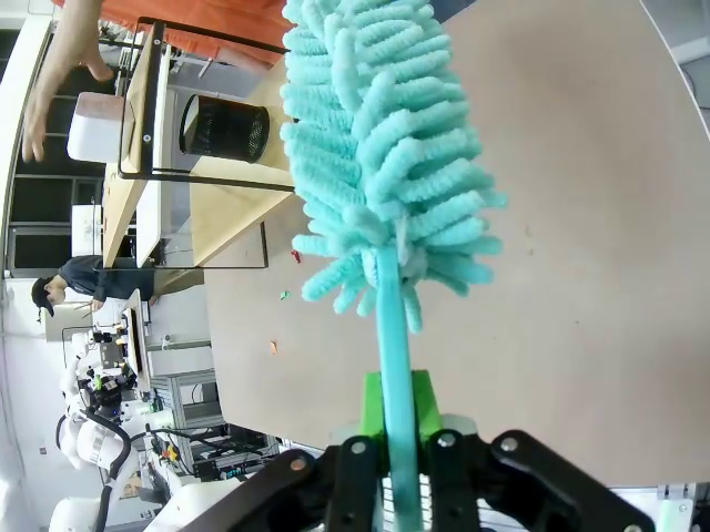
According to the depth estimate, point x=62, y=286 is 2.1 metres from the camera.
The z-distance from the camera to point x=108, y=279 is 2.1 metres.
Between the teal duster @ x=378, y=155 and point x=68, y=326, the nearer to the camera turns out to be the teal duster @ x=378, y=155.
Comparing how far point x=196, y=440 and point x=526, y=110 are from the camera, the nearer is point x=526, y=110.
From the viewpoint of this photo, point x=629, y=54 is 0.3 metres away.
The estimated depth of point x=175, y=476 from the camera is 2.0 metres.
